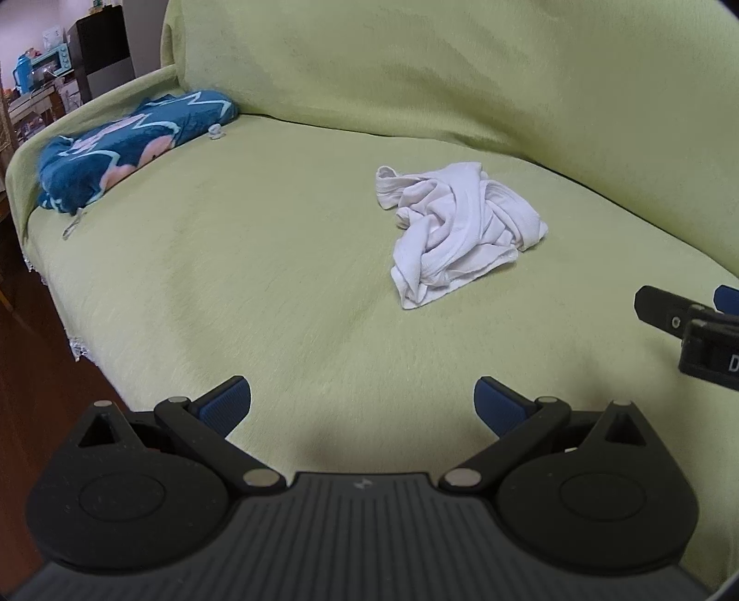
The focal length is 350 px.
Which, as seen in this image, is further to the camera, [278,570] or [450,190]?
[450,190]

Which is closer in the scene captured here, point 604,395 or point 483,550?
point 483,550

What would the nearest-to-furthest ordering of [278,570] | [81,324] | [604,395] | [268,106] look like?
1. [278,570]
2. [604,395]
3. [81,324]
4. [268,106]

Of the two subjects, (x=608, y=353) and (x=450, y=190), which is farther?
(x=450, y=190)

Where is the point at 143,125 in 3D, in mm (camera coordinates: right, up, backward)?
(-431, 340, -508)

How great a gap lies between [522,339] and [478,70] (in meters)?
0.383

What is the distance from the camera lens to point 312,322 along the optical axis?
273 millimetres

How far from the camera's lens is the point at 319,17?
435 mm

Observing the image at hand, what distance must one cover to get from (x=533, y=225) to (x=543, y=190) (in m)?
0.154

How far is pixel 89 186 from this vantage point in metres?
0.426

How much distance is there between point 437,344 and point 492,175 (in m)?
0.293

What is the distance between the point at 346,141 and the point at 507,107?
10.13 inches

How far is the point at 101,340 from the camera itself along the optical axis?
275 mm

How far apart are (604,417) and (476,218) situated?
244 mm

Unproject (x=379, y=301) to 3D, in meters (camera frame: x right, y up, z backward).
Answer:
(0.013, -0.001, -0.287)

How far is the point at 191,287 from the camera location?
0.988 ft

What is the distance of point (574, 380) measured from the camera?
0.744 ft

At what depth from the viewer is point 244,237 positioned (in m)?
0.348

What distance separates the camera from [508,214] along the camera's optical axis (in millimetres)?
309

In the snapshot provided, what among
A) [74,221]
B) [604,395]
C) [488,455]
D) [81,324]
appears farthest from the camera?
[74,221]

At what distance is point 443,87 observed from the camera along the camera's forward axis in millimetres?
434

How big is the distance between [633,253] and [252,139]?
0.618 metres

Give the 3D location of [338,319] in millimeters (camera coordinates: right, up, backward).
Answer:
(-21, -15, -275)
